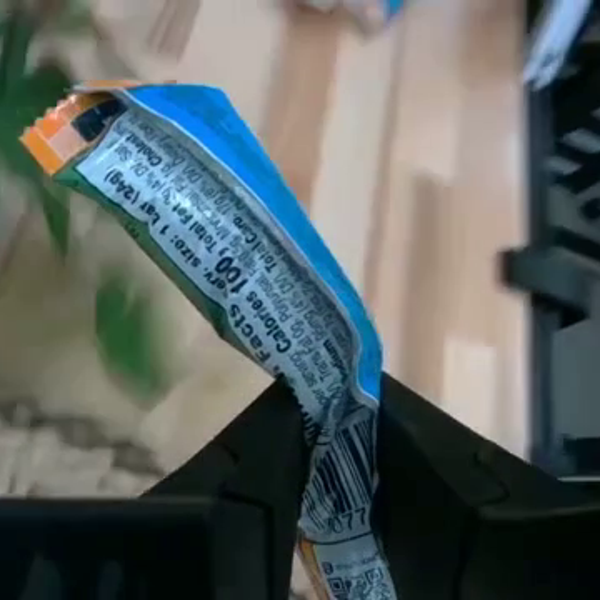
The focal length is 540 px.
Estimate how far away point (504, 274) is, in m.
0.323
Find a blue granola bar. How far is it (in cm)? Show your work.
Position in the image: (235, 235)
Opposite edges: (103, 84), (374, 501)
Apparent size = √((374 - 103)² + (501 - 84)²) = 497 px
True size ≈ 8.7 cm
Distance from the camera = focal length × true size / apparent size = 540 × 8.7 / 497 = 9.5 cm
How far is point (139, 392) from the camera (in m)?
0.237
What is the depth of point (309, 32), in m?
0.340
